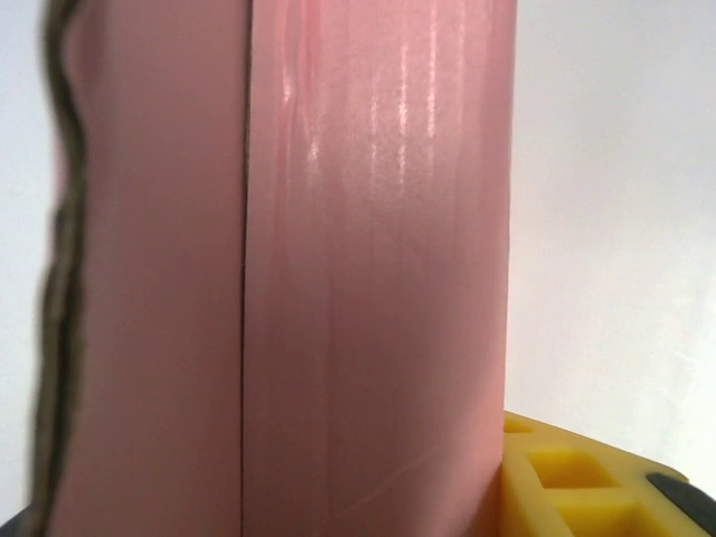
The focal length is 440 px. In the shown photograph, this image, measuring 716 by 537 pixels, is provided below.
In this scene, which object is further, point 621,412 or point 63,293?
point 63,293

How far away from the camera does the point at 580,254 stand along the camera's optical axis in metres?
0.188

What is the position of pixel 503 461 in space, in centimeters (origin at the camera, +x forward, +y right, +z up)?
(6.8, 2.3, -3.0)

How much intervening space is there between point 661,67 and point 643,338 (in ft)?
0.390

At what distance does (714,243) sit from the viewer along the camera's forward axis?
0.174 m

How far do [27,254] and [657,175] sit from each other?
0.374m

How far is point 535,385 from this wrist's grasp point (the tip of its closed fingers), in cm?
12.0

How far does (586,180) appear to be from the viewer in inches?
7.58

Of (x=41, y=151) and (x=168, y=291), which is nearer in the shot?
(x=168, y=291)

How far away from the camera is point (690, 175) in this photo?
7.10 inches

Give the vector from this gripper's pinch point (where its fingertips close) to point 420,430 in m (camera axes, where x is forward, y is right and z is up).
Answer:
(-0.035, 0.007, 0.013)

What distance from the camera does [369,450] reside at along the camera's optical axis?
0.058m

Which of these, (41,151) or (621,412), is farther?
(41,151)

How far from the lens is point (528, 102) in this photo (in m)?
0.207

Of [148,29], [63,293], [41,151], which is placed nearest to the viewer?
[148,29]

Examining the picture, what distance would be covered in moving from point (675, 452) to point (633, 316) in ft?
0.173

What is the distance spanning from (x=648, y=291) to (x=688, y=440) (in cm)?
5.8

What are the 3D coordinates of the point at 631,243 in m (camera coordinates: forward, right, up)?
(0.183, 0.116, 0.011)

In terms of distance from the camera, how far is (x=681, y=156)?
182mm

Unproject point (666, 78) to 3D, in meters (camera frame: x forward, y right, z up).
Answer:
(0.189, 0.136, 0.083)

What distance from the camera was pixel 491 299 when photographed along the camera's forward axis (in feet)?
0.202

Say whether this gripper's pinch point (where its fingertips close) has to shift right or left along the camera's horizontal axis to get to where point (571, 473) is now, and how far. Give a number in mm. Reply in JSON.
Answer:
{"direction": "right", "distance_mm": 32}

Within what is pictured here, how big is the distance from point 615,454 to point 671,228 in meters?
0.151

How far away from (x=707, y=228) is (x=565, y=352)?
0.075 m

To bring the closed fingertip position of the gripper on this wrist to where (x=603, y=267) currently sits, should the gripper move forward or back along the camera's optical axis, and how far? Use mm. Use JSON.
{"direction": "forward", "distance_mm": 92}

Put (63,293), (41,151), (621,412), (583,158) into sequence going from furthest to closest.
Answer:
1. (41,151)
2. (63,293)
3. (583,158)
4. (621,412)

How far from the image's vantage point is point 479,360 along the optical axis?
0.200ft
